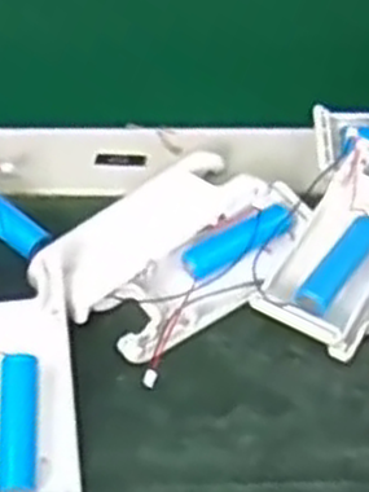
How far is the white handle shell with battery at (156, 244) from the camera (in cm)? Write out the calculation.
Edges: (73, 321), (284, 184)
Physical size ≈ 10.8 cm
Size in the image = sqrt((284 - 73)^2 + (321 - 184)^2) = 252 px
Focal length ≈ 970 px
Distance = focal length * physical size / size in the image = 970 * 10.8 / 252 = 41.6 cm
